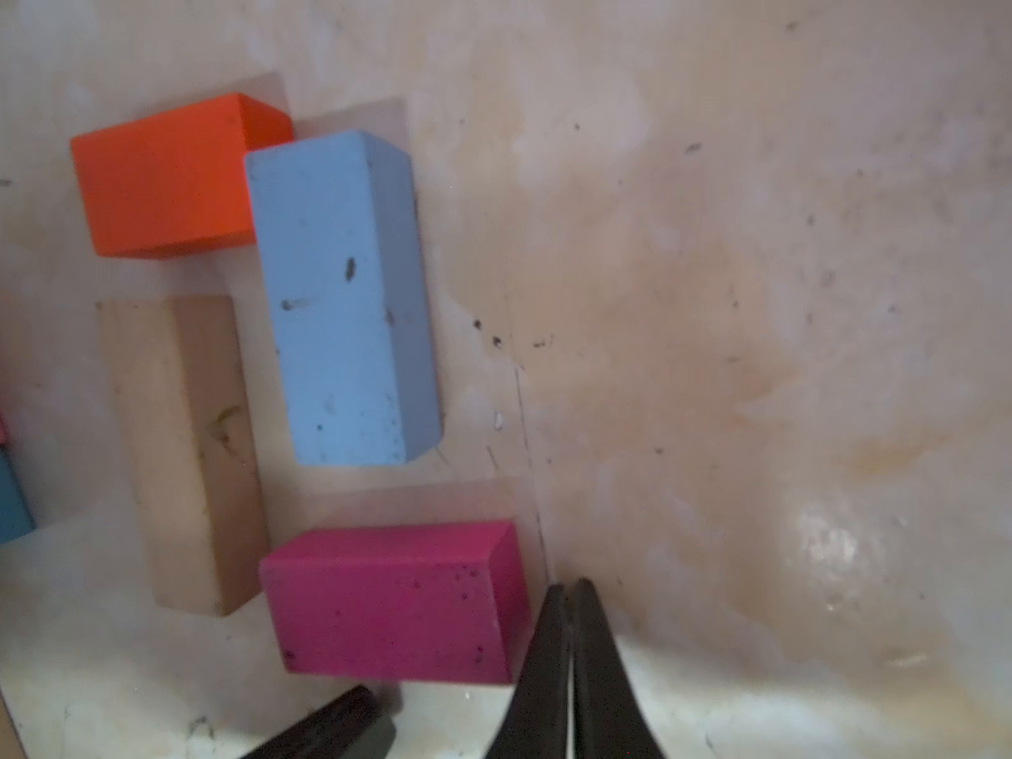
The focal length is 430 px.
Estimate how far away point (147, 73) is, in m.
0.105
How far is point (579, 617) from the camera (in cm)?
8.3
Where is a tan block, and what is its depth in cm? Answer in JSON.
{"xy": [168, 341], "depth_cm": 9.9}
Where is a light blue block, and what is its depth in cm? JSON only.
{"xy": [333, 193], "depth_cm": 8.2}
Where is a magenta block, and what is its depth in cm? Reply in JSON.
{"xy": [388, 602], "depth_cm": 9.4}
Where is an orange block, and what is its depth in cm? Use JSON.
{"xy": [160, 167], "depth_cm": 9.3}
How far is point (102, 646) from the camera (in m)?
0.144
